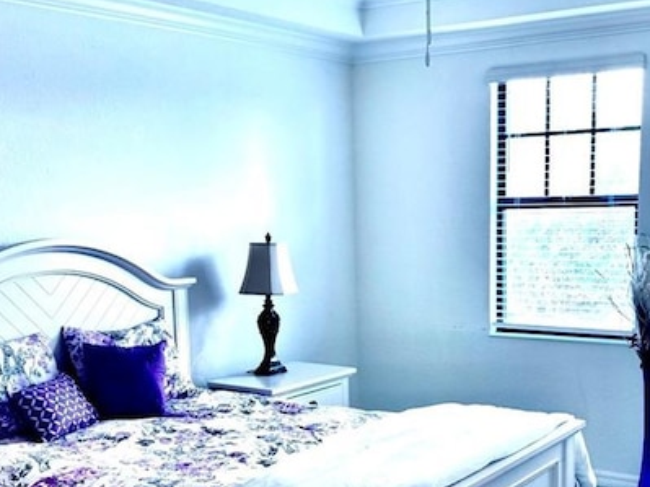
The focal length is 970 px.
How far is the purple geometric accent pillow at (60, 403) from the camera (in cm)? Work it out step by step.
Endpoints: (25, 423), (84, 393)
Actual size ≈ 25.4 cm
Apparent size = √((84 - 25)² + (423 - 393)²) = 66 px
Distance = focal length × actual size / apparent size = 970 × 25.4 / 66 = 373.3 cm
